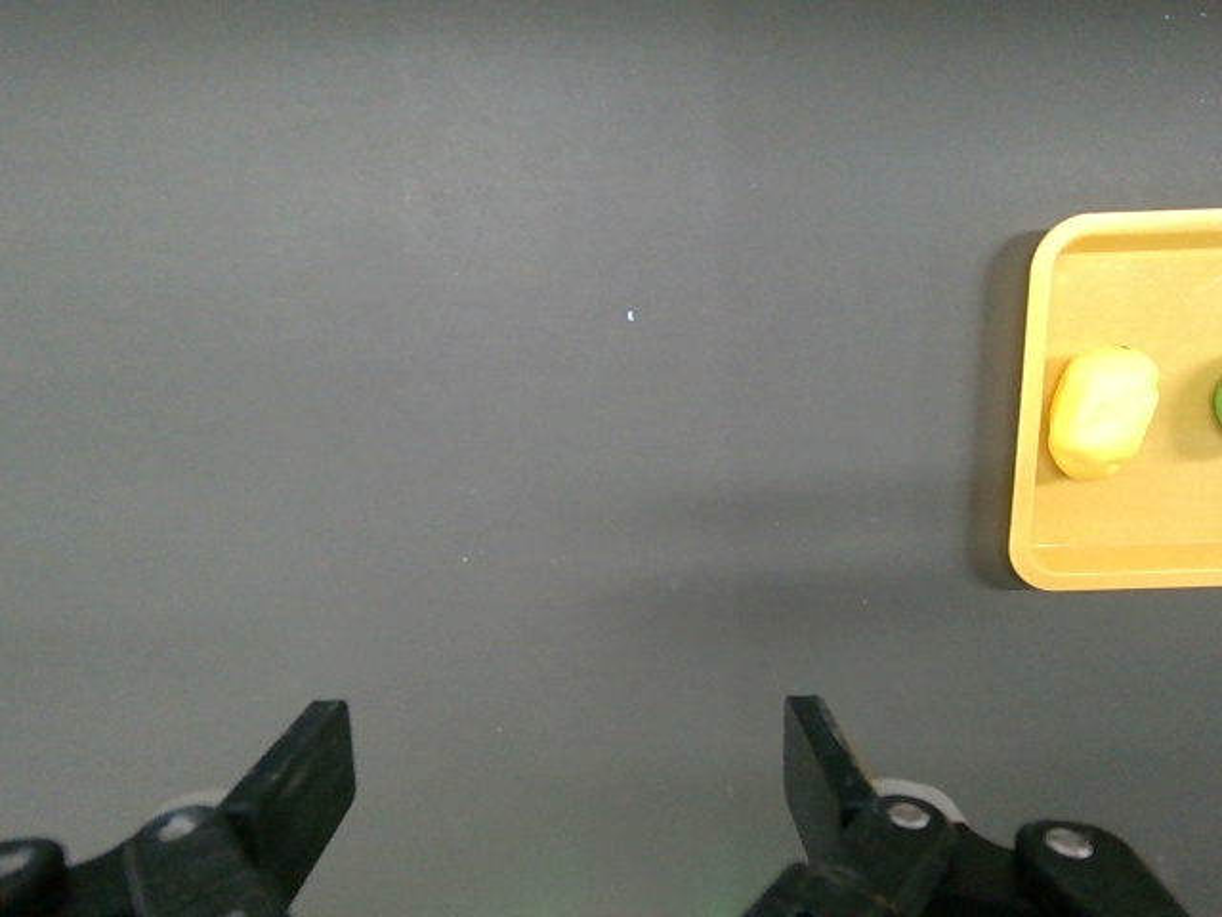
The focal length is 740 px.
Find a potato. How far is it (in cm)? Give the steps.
Position in the image: (1104, 411)
Edge pixels: (1102, 348), (1102, 478)
Size in pixels = 478 - 348 = 130 px
Actual size ~ 8.9 cm
Depth = focal length * actual size / size in pixels = 740 * 8.9 / 130 = 50.7 cm
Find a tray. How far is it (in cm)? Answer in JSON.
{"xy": [1127, 543], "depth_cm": 55.7}
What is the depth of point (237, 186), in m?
0.52
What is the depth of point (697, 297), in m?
0.53
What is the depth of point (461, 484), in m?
0.56
